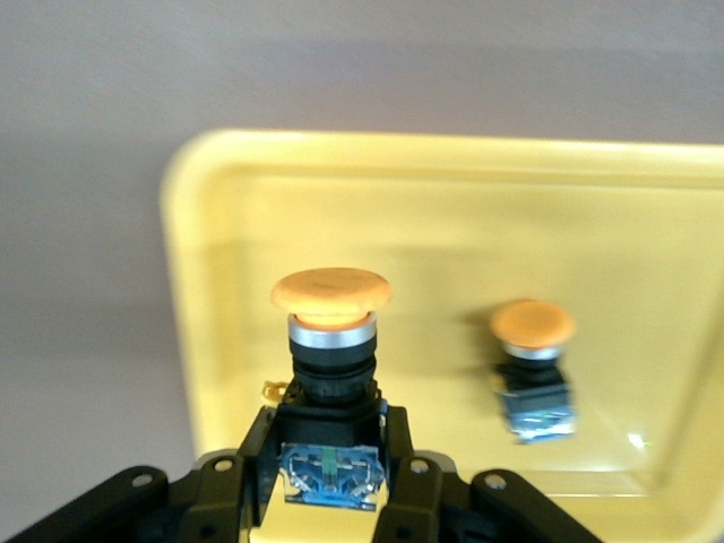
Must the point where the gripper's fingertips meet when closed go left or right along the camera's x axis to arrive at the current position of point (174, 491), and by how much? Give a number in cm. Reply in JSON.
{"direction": "left", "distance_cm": 3.9}

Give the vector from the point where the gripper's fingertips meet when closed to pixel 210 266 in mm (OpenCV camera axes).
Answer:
(-67, -63, 56)

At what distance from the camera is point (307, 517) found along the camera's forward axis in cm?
28.7

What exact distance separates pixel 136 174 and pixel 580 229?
23.3cm

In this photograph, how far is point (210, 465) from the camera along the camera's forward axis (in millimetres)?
117

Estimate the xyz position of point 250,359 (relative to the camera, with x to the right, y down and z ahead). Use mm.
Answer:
(-68, 51, 259)

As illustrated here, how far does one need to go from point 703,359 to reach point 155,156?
333 millimetres

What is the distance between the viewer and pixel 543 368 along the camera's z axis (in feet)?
0.743

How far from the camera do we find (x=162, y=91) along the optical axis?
20.7 cm

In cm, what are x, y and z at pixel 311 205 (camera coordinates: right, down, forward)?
(-2.7, -3.5, 22.6)

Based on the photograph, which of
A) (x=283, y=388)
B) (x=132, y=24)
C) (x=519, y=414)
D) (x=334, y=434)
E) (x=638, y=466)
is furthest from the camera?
(x=638, y=466)

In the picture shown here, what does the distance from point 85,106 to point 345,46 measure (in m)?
0.128

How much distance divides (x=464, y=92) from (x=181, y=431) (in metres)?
0.260

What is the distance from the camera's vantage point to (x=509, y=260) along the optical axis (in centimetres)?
23.9

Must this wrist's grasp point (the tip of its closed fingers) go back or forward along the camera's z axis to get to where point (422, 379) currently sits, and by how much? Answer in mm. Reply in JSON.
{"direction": "forward", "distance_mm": 102}

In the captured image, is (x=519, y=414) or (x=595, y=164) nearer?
(x=595, y=164)

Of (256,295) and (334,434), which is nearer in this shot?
(334,434)

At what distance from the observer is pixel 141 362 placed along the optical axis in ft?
0.856

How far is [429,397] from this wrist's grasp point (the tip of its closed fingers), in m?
0.120

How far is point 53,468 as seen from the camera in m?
0.290

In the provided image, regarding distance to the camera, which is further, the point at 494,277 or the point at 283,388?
the point at 494,277

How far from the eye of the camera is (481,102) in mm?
209

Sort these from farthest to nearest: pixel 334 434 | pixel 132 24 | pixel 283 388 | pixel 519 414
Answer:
pixel 519 414 > pixel 132 24 > pixel 283 388 > pixel 334 434

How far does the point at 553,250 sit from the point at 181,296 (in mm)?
197

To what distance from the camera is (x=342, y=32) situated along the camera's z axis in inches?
7.80

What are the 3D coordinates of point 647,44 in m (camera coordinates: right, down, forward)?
(0.131, -0.106, 0.201)

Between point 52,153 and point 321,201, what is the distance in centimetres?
13.6
